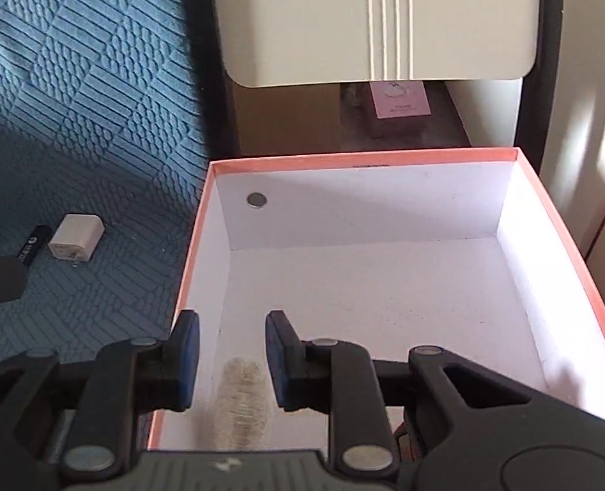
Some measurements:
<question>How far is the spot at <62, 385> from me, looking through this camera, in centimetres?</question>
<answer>8.0 centimetres</answer>
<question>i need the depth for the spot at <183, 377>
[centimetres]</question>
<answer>9.0 centimetres</answer>
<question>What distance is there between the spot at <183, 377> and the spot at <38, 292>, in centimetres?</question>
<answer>47.0 centimetres</answer>
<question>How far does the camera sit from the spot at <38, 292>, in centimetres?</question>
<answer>47.3 centimetres</answer>
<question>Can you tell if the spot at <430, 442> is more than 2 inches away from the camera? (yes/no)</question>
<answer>Yes</answer>
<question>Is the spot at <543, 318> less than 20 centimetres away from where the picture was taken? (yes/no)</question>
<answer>No</answer>
